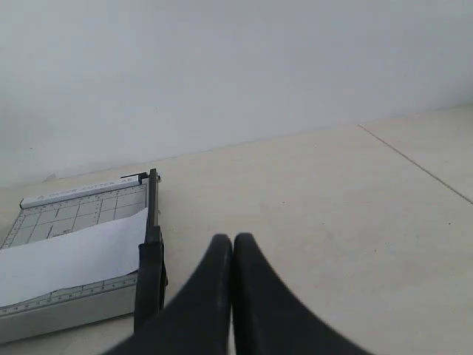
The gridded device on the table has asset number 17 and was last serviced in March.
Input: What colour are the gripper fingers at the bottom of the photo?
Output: The gripper fingers are black.
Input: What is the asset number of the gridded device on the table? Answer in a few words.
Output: Asset number 17
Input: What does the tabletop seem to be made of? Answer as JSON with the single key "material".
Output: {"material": "wood"}
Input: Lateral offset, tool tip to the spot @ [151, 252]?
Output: left: 71 mm
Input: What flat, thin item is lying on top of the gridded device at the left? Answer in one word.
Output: Paper
